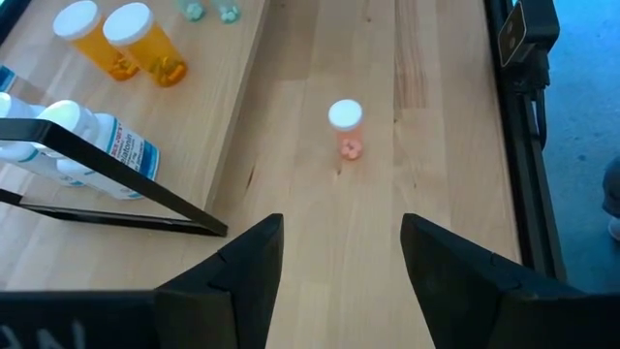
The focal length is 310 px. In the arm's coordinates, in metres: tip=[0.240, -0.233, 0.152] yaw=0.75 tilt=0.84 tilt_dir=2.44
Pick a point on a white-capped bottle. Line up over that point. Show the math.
White-capped bottle: at (98, 127)
Where the gripper would land: (352, 295)
Error right in the image ≈ -0.173 m
Error up in the image ≈ 0.101 m
Image right, in the arm's axes = (cos(yaw), sin(yaw)) = (cos(0.75), sin(0.75)) = (0.732, 0.682)
Image up, in the arm's axes = (-sin(yaw), cos(yaw)) = (-0.682, 0.732)
Move = error right * image right + error up * image up = -0.173 * (0.732, 0.682) + 0.101 * (-0.682, 0.732) = (-0.196, -0.044) m
Target = tip + move = (0.240, -0.233) + (-0.196, -0.044) = (0.044, -0.277) m
Distance to move = sqrt((-0.196)^2 + (-0.044)^2) = 0.201 m
Lined up before the move (within 0.02 m)? 0.201 >= 0.02, so no
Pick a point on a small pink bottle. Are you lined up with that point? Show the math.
Small pink bottle: at (345, 111)
Where the gripper would land: (352, 295)
Error right in the image ≈ 0.003 m
Error up in the image ≈ 0.130 m
Image right, in the arm's axes = (cos(yaw), sin(yaw)) = (cos(0.75), sin(0.75)) = (0.732, 0.682)
Image up, in the arm's axes = (-sin(yaw), cos(yaw)) = (-0.682, 0.732)
Move = error right * image right + error up * image up = 0.003 * (0.732, 0.682) + 0.130 * (-0.682, 0.732) = (-0.086, 0.097) m
Target = tip + move = (0.240, -0.233) + (-0.086, 0.097) = (0.154, -0.136) m
Distance to move = sqrt((-0.086)^2 + 0.097^2) = 0.130 m
Lined up (within 0.02 m)? 0.130 >= 0.02, so no
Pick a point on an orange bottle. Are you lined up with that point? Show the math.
Orange bottle: at (78, 22)
Where the gripper would land: (352, 295)
Error right in the image ≈ -0.235 m
Error up in the image ≈ 0.226 m
Image right, in the arm's axes = (cos(yaw), sin(yaw)) = (cos(0.75), sin(0.75)) = (0.732, 0.682)
Image up, in the arm's axes = (-sin(yaw), cos(yaw)) = (-0.682, 0.732)
Move = error right * image right + error up * image up = -0.235 * (0.732, 0.682) + 0.226 * (-0.682, 0.732) = (-0.326, 0.005) m
Target = tip + move = (0.240, -0.233) + (-0.326, 0.005) = (-0.086, -0.228) m
Distance to move = sqrt((-0.326)^2 + 0.005^2) = 0.326 m
Lined up (within 0.02 m)? 0.326 >= 0.02, so no
